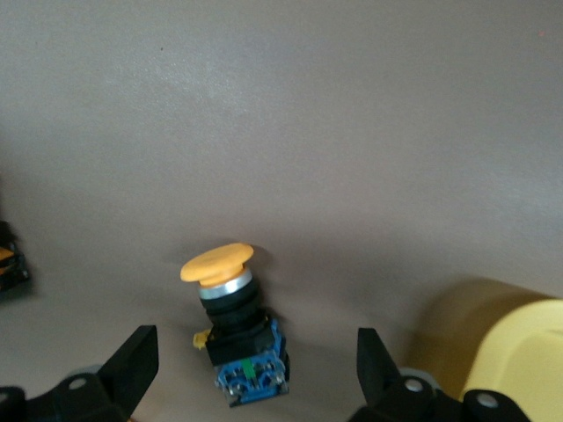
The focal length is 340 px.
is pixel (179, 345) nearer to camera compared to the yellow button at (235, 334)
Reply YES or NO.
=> NO
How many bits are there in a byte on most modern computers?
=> Eight
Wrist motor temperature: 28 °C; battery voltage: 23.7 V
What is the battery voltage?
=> 23.7 V
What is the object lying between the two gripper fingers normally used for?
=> Pressing to control a machine
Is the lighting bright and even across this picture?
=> No, the lighting is rather dim and uneven, with soft shadows beside the objects.
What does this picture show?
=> A push-button switch with a yellow cap and a blue base lies on a plain grey surface near two black gripper fingers, with a rounded pale yellow object at the right edge.
